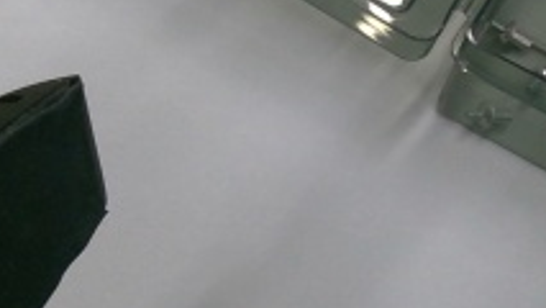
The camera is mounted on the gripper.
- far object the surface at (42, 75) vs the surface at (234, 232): the surface at (42, 75)
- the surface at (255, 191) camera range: 17 centimetres
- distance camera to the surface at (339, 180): 17 centimetres
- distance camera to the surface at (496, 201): 17 centimetres
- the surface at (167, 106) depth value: 19 centimetres
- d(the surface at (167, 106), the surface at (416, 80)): 8 centimetres
